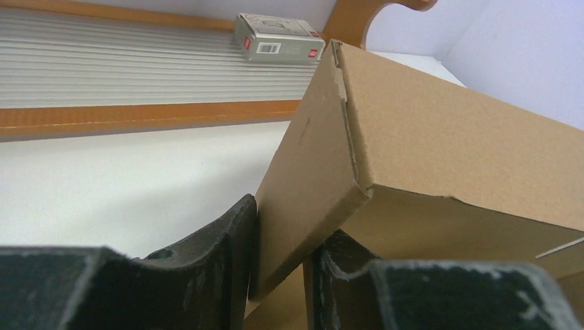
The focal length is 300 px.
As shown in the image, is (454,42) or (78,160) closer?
(78,160)

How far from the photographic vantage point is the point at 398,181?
71 mm

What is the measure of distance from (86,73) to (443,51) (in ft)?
2.420

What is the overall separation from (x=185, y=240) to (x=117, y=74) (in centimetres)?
28.0

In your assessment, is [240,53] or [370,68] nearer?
[370,68]

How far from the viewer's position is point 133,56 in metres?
0.322

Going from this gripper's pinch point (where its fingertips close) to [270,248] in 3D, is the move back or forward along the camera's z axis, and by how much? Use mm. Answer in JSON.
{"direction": "back", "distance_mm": 41}

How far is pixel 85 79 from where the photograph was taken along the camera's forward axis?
0.280m

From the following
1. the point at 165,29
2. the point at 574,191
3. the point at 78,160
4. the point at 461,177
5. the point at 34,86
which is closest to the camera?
the point at 461,177

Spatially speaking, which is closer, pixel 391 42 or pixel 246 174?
pixel 246 174

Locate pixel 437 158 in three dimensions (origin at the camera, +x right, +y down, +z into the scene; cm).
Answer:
(4.1, -0.2, 8.4)

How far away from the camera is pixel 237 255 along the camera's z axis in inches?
3.38

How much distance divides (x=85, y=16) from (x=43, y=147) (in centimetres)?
18.1

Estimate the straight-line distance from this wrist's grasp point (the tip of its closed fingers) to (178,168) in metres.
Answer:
0.144

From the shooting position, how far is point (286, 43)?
0.389 m

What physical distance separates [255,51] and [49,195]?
0.268m

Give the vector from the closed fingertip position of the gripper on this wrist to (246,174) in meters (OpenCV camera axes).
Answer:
(-0.036, -0.010, 0.132)

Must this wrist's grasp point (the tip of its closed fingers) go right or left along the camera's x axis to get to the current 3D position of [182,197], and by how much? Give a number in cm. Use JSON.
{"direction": "left", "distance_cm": 8.2}

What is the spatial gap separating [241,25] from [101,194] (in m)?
0.261

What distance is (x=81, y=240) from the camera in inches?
7.74

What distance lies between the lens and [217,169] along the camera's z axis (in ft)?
0.895

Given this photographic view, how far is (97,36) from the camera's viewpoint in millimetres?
319

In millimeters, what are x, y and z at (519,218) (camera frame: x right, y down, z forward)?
(70, 16, 90)

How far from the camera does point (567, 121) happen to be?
1.838 ft

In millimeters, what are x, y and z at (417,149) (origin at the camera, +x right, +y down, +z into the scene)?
(35, -5, 82)

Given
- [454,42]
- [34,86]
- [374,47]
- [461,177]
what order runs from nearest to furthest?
[461,177] < [34,86] < [374,47] < [454,42]
